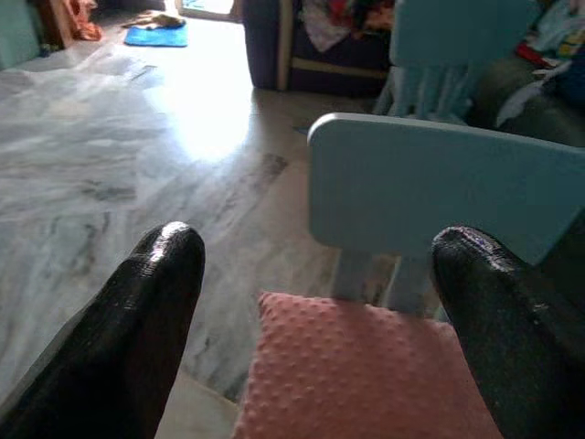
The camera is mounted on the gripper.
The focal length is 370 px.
Measure pixel x=237, y=386 to pixel x=101, y=263, straight line. Measure in cm.
Answer: 52.1
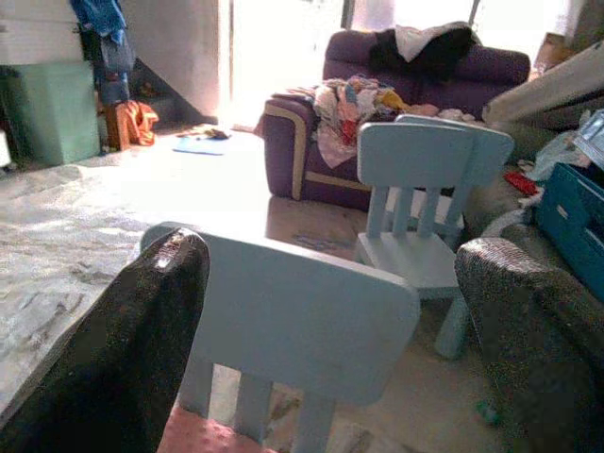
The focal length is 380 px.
Measure pixel x=543, y=168 to pixel x=344, y=355, straight line. Measure in cm.
Answer: 118.2
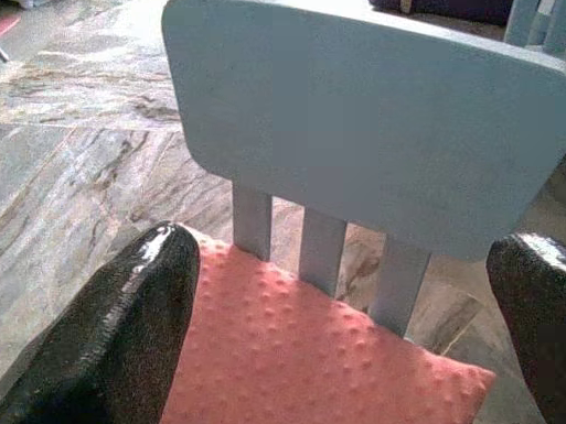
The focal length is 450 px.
Measure pixel x=516, y=340 to pixel x=22, y=182, straight line. Measure in cm.
Answer: 136.0
